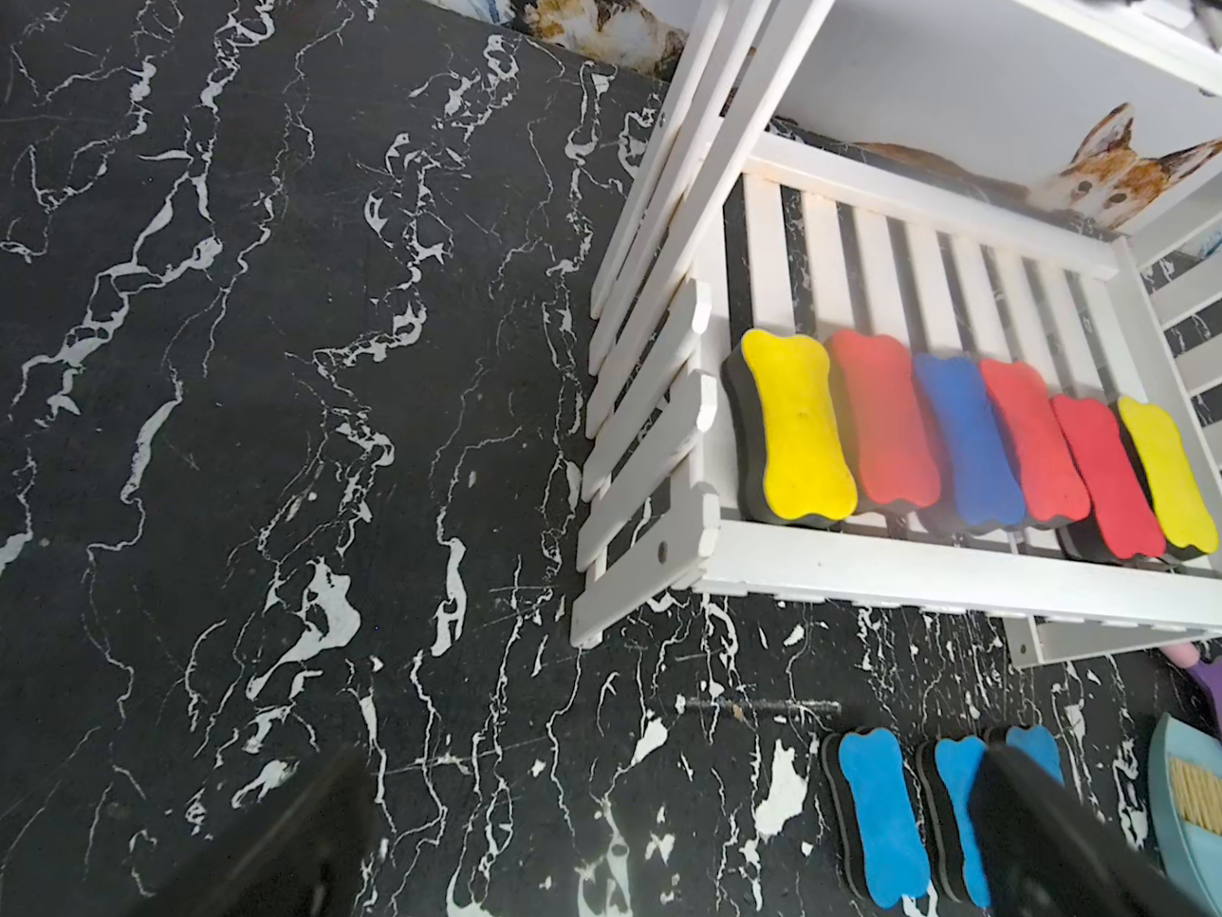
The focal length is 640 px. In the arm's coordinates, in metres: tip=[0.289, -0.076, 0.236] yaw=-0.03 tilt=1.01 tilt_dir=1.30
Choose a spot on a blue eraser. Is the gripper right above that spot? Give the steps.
Blue eraser: pixel (989, 495)
Going straight down, the gripper lands at: (492, 786)
Error right in the image ~ 0.157 m
Error up in the image ~ 0.092 m
Image right, in the arm's axes = (cos(yaw), sin(yaw)) = (cos(-0.03), sin(-0.03)) = (1.000, -0.030)
Image up, in the arm's axes = (-sin(yaw), cos(yaw)) = (0.030, 1.000)
Move = error right * image right + error up * image up = 0.157 * (1.000, -0.030) + 0.092 * (0.030, 1.000) = (0.160, 0.087) m
Goal = tip + move = (0.289, -0.076) + (0.160, 0.087) = (0.449, 0.011) m
Length of the move = sqrt(0.160**2 + 0.087**2) = 0.182 m
Lined up (within 0.02 m)? 0.182 >= 0.02, so no
